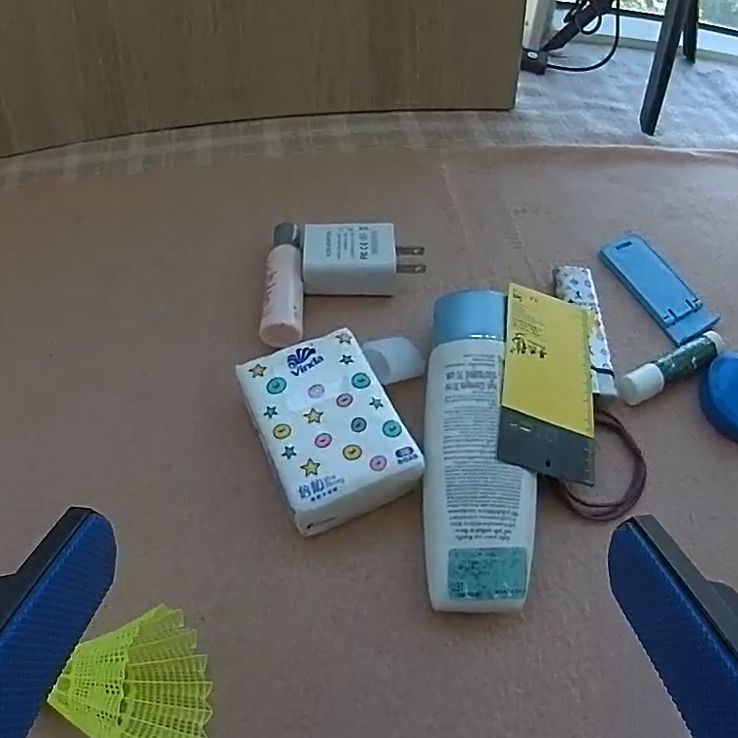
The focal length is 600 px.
the white charger at x=347, y=260 - width: 3.8cm
distance from camera to the white charger at x=347, y=260: 29.1cm
